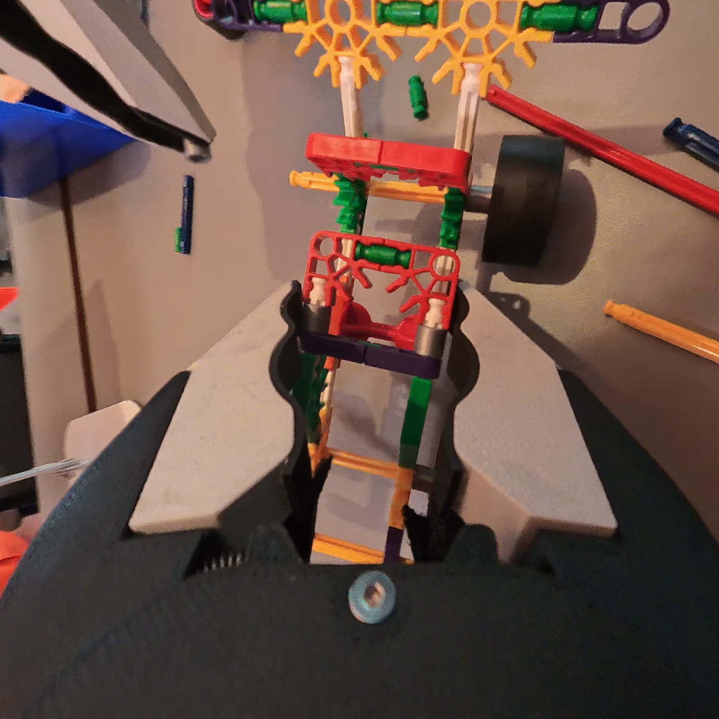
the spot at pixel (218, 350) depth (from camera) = 10.0 centimetres
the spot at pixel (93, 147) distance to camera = 32.1 centimetres
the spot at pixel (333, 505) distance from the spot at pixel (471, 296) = 15.4 centimetres
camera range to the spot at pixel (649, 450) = 13.6 centimetres
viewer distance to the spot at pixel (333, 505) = 22.4 centimetres
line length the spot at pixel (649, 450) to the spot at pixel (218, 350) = 14.5 centimetres
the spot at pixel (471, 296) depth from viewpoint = 11.5 centimetres
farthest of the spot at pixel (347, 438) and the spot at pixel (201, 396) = the spot at pixel (347, 438)
